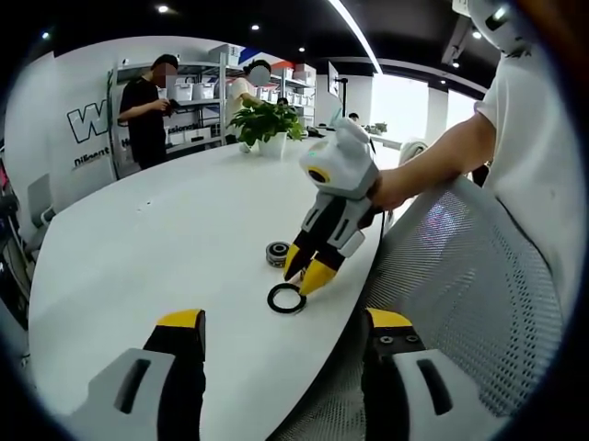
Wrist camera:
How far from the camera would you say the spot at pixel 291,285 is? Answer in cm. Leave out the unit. 25.4
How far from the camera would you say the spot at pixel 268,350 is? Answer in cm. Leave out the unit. 17.5
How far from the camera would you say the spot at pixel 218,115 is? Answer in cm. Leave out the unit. 267.8
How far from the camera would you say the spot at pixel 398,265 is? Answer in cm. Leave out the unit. 27.9
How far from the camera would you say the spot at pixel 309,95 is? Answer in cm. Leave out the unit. 425.8
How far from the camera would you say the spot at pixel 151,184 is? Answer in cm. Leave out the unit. 62.9
